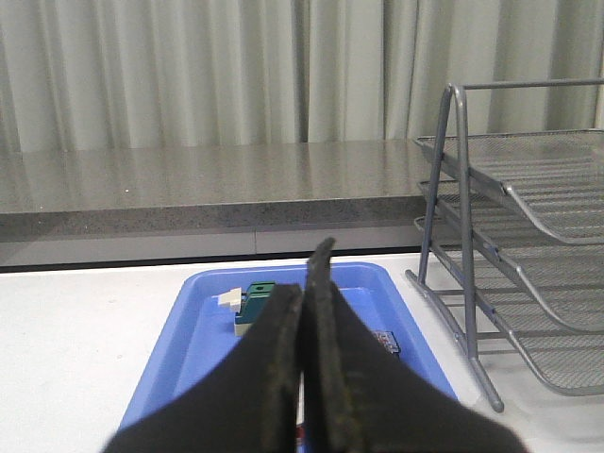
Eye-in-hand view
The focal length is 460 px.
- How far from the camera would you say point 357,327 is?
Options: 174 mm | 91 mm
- 91 mm
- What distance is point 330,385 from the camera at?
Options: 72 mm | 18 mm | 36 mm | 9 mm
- 72 mm
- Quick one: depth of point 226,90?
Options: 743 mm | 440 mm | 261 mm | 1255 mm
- 1255 mm
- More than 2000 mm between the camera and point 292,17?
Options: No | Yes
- No
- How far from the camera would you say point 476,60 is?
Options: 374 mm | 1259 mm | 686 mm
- 1259 mm
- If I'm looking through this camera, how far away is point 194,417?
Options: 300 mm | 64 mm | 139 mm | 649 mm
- 64 mm
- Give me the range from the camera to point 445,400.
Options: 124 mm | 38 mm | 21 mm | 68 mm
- 68 mm
